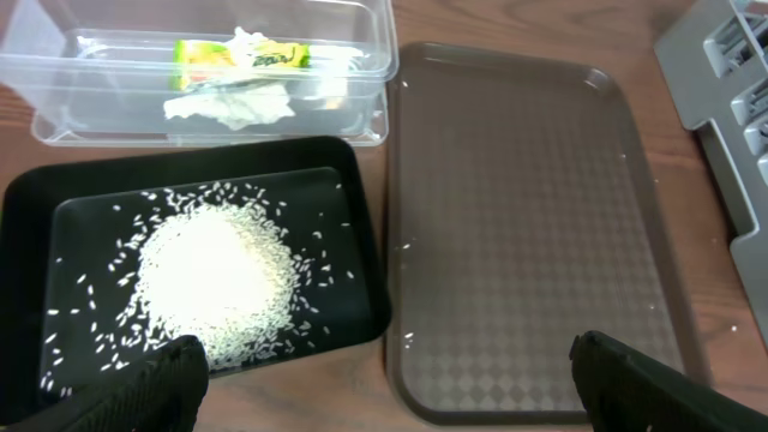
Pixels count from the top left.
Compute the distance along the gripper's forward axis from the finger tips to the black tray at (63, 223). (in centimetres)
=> 21.8
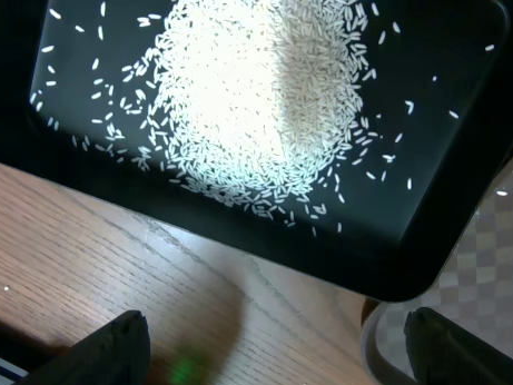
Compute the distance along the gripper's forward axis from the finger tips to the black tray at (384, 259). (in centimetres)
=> 12.6
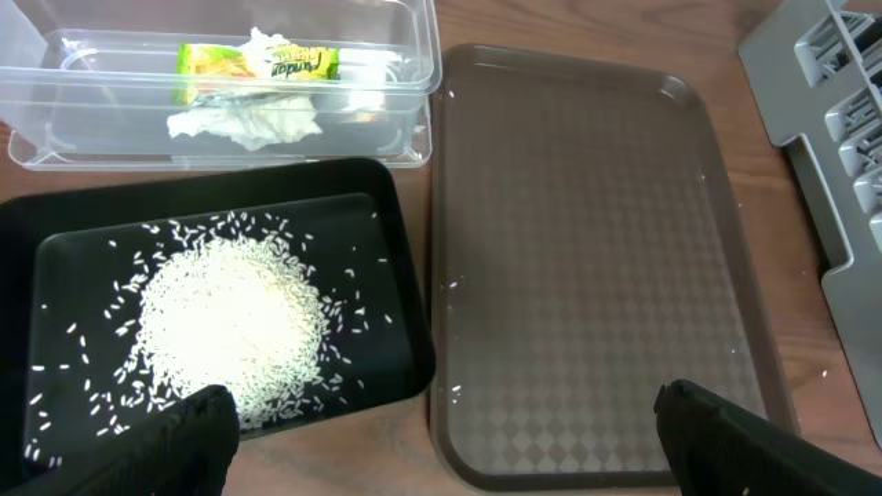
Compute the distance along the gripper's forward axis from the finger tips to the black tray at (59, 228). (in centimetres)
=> 22.4
